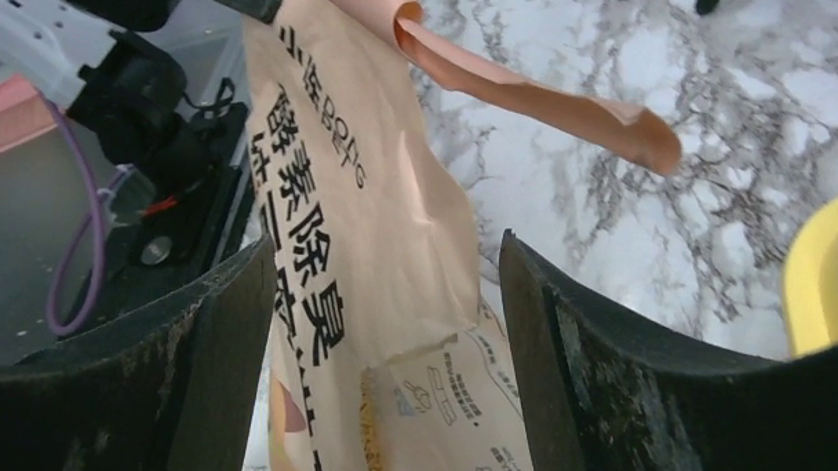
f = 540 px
Relative to the gripper, is the bag @ x=348, y=33 on the left?
Yes
Please tell me the depth of the bag @ x=348, y=33 as seen from the camera. Roughly is fine.
6in
how much distance between gripper fingers and the yellow scoop
Roughly is fine.
7in
